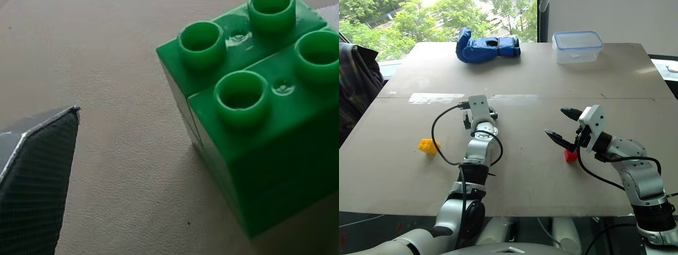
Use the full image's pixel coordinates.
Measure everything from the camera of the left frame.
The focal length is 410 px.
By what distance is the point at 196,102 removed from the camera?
3.12 inches

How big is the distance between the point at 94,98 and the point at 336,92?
91 millimetres

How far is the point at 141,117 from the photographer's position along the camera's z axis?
0.429ft

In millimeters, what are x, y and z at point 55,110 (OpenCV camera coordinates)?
(-26, -4, 93)

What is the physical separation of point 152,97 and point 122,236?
0.154 ft

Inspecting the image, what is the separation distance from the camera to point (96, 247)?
0.108 meters

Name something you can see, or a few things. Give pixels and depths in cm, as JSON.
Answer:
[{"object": "green block", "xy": [272, 108], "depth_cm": 7.4}]

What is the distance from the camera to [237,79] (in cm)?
7.4

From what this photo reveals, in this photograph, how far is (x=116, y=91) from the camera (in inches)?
5.58

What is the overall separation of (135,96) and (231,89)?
0.066 m

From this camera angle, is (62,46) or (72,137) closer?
(72,137)

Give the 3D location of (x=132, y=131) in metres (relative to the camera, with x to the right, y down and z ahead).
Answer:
(-0.011, 0.001, 0.128)

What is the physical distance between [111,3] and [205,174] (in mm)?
100

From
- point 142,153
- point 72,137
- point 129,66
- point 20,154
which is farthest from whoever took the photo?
point 129,66

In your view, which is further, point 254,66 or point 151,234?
point 151,234

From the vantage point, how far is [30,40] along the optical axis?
0.580 feet

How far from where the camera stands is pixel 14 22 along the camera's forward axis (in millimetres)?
189

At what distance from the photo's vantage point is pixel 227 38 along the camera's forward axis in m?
0.087
